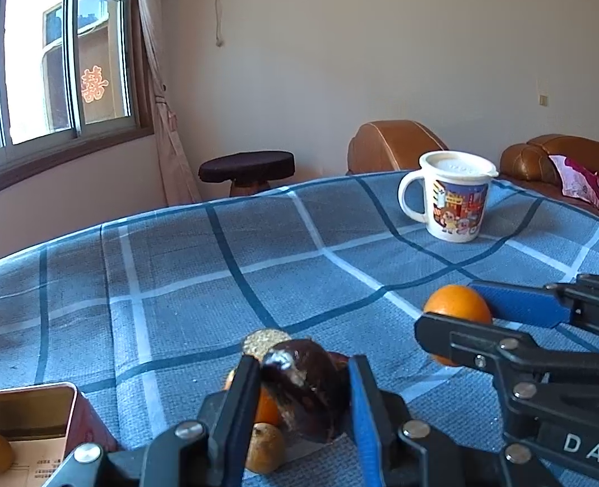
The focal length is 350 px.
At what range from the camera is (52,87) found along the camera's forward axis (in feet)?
4.059

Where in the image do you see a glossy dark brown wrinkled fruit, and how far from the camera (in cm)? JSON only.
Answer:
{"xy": [307, 388], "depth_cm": 10.3}

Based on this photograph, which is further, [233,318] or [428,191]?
[428,191]

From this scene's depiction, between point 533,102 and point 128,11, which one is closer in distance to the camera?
point 128,11

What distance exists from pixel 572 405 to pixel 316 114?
7.995 feet

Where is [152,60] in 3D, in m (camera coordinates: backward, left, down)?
(-1.875, 0.953, -1.226)

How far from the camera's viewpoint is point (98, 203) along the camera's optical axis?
1547 millimetres

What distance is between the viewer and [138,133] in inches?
76.00

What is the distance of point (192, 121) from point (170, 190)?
552mm

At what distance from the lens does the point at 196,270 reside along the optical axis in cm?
33.3

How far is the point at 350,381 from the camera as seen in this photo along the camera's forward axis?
11.1 centimetres

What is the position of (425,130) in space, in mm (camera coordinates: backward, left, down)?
(-1372, -542, -501)

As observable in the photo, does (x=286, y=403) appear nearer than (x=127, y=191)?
Yes

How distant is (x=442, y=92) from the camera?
215.7cm

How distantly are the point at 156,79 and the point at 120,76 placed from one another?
0.258 meters

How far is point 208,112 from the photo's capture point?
2322mm

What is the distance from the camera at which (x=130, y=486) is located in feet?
0.188

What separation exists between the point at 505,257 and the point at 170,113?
228.7 centimetres
